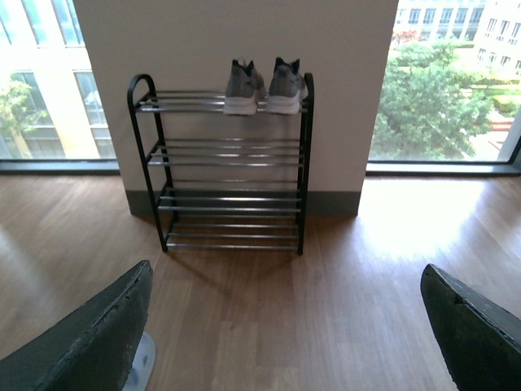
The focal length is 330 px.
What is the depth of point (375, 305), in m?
0.848
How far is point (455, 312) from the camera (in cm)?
8.3
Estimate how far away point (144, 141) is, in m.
1.078
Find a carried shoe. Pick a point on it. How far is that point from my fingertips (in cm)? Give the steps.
Where the fingertips would meet: at (286, 272), depth: about 10.0 cm
Carried shoe: at (288, 90), depth: about 71.4 cm
Forward = object depth - fingertip depth = 71.4 - 10.0 = 61.4 cm
Right of the fingertips: about 5.4 cm
Down from the fingertips: about -26.4 cm
Total distance = sqrt(forward^2 + right^2 + down^2) = sqrt(61.4^2 + 5.4^2 + (-26.4)^2) = 67.1 cm
